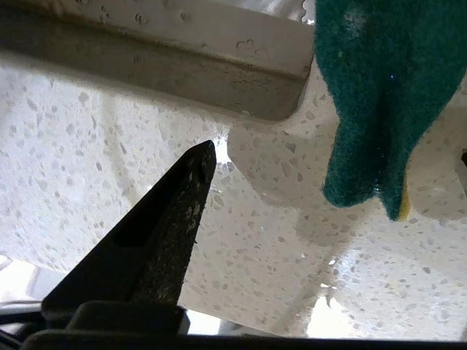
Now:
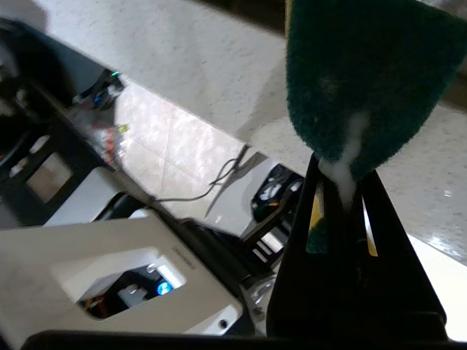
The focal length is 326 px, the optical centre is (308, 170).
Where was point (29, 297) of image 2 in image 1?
out of view
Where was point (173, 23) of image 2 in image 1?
out of view
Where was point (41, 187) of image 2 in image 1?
out of view
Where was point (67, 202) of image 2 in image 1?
out of view
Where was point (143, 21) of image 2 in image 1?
out of view
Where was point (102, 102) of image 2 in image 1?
out of view
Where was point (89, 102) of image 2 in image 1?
out of view
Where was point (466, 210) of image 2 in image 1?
[106, 217]
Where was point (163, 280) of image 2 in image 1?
out of view
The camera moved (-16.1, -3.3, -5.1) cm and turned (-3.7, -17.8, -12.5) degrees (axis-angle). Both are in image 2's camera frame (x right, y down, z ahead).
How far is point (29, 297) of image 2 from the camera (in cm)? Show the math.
Match in image 1: out of view, so can't triangulate
Depth by eye: about 21.9 cm
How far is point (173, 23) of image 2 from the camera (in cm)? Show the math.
Match in image 1: out of view, so can't triangulate
Depth by eye: about 30.9 cm
